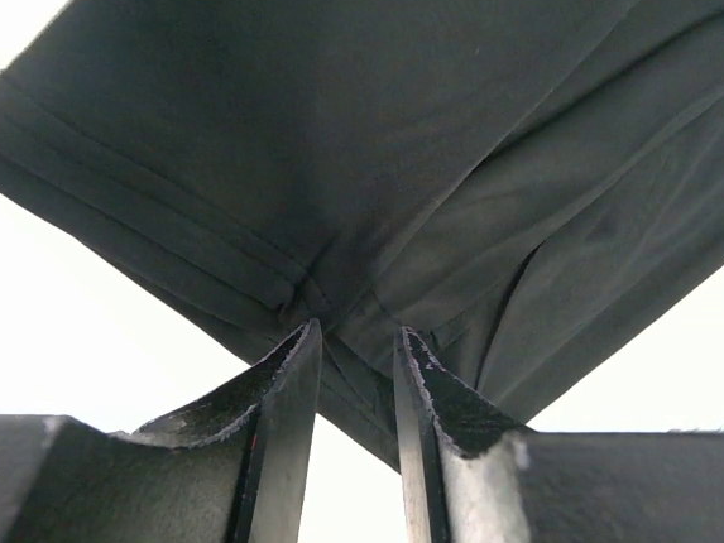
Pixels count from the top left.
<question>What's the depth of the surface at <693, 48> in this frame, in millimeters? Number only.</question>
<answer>174</answer>
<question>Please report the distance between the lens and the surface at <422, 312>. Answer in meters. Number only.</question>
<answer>0.18</answer>
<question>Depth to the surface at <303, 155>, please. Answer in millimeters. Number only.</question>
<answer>140</answer>
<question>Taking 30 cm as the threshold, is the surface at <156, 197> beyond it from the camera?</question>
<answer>Nope</answer>
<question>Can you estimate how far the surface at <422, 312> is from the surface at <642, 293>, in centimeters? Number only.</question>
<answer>12</answer>
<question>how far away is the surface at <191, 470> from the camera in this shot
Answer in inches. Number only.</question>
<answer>2</answer>
